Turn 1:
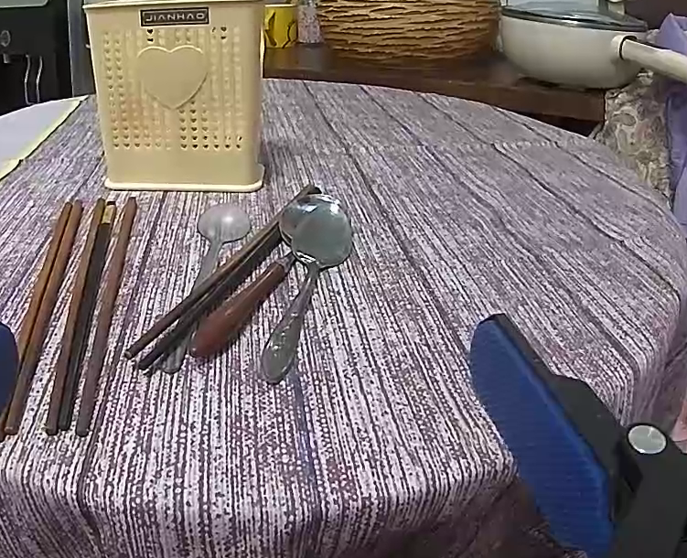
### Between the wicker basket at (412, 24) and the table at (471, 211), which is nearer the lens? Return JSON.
{"result": "table"}

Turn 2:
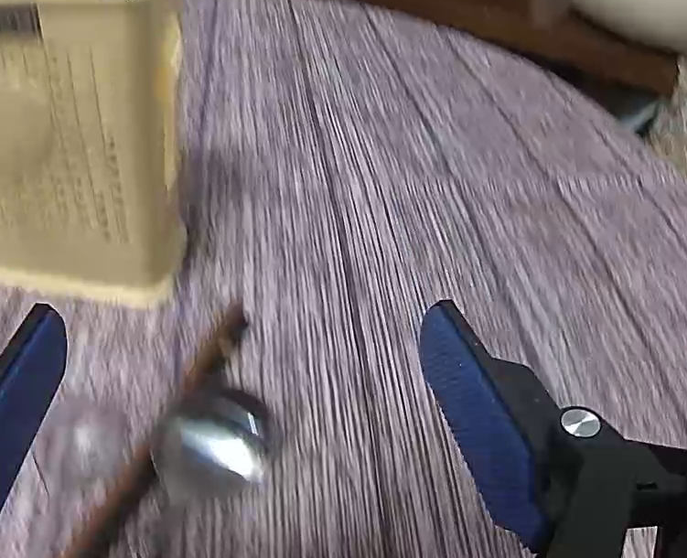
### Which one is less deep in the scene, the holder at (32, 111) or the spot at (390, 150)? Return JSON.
{"result": "holder at (32, 111)"}

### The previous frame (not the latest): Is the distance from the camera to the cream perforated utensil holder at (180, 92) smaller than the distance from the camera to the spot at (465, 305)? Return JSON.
{"result": false}

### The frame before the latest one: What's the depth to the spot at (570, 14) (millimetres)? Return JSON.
{"result_mm": 796}

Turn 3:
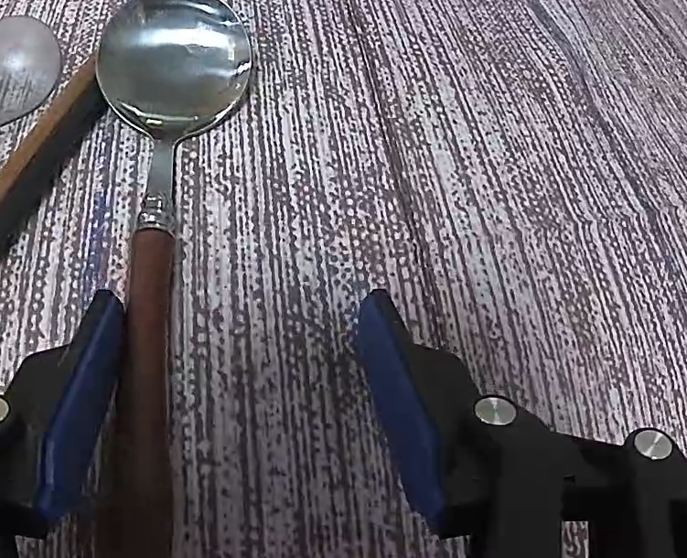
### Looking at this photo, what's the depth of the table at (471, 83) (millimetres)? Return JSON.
{"result_mm": 180}

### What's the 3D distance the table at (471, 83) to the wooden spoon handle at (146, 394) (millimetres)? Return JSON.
{"result_mm": 141}

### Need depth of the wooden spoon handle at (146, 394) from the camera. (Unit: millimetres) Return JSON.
{"result_mm": 114}

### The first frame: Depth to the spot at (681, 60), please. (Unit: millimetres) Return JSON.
{"result_mm": 652}

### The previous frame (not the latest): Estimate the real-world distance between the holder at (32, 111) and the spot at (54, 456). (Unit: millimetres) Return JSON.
{"result_mm": 136}

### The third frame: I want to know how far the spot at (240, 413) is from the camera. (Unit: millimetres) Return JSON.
{"result_mm": 120}

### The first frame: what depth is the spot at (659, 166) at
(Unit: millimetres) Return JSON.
{"result_mm": 800}

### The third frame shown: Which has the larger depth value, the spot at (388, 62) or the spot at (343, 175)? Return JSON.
{"result": "spot at (388, 62)"}

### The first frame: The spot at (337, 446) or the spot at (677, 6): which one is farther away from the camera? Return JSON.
{"result": "spot at (677, 6)"}

